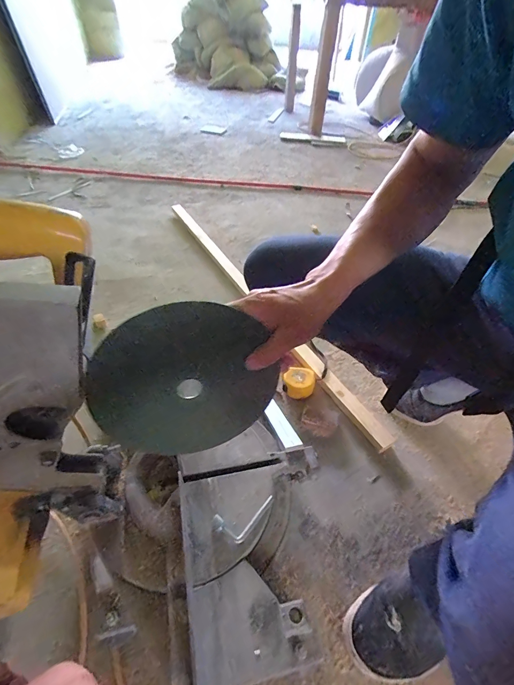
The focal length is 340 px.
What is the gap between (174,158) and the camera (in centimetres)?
186.1

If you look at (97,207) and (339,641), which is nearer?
(339,641)

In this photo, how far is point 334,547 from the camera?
0.541 metres

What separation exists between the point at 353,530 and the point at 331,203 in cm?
130.8

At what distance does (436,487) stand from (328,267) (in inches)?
19.02

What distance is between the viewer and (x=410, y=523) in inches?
22.59

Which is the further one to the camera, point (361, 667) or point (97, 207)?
point (97, 207)

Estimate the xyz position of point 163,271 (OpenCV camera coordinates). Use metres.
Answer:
(-0.295, -0.223, 1.057)

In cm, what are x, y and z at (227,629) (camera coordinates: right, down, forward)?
(-3.4, 32.3, 38.0)

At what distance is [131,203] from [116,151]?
2.274 ft

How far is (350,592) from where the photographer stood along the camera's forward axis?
1.653 feet

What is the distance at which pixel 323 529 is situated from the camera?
1.831ft

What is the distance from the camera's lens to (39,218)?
276mm

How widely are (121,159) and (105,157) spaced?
0.110 meters

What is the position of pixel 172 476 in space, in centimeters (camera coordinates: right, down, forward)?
(-12.4, 19.5, 49.3)

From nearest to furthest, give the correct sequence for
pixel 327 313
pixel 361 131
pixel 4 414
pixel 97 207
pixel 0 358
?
1. pixel 0 358
2. pixel 4 414
3. pixel 327 313
4. pixel 97 207
5. pixel 361 131

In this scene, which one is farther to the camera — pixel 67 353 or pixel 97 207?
pixel 97 207

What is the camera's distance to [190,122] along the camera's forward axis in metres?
2.339

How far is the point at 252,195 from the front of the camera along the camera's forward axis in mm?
1501

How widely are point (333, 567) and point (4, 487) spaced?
466 millimetres

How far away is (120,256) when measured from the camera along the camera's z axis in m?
1.087

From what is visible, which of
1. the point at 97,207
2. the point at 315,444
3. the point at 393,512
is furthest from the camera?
the point at 97,207

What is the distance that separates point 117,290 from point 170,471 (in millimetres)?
648
